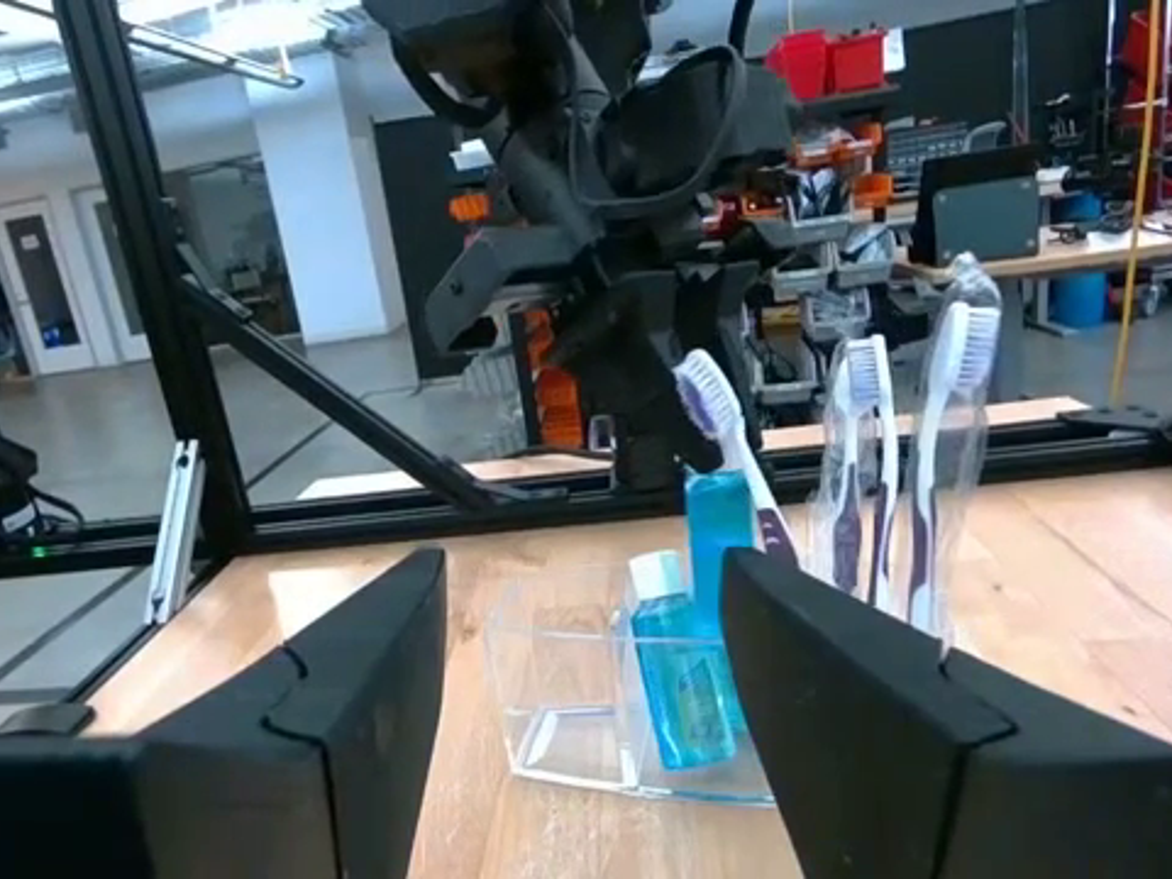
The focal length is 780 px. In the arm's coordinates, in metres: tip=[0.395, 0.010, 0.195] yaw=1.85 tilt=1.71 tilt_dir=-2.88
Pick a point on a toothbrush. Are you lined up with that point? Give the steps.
Toothbrush: pixel (711, 404)
Where the gripper would land if lowered vertically: below the picture
Error right in the picture ≈ 0.063 m
Error up in the picture ≈ 0.189 m
Picture right, in the arm's axes = (cos(yaw), sin(yaw)) = (cos(1.85), sin(1.85)) = (-0.276, 0.961)
Picture up, in the arm's axes = (-sin(yaw), cos(yaw)) = (-0.961, -0.276)
Move = error right · picture right + error up · picture up = 0.063 · (-0.276, 0.961) + 0.189 · (-0.961, -0.276) = (-0.199, 0.008) m
Target = tip + move = (0.395, 0.010) + (-0.199, 0.008) = (0.196, 0.018) m
Length of the move = √((-0.199)² + 0.008²) = 0.199 m
Lined up (within 0.02 m)? 0.199 ≥ 0.02, so no
